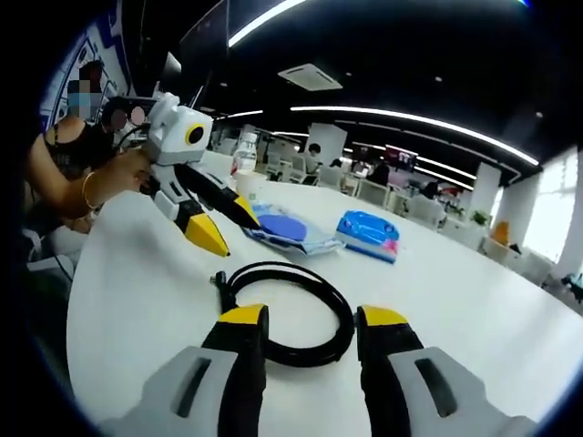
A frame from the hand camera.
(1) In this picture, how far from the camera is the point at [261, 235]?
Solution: 30.5 centimeters, roughly.
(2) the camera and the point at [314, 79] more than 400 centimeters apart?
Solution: No
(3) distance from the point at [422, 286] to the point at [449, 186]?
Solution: I'd say 544.5 centimeters.
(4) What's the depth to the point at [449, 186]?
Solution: That's 423.1 centimeters.
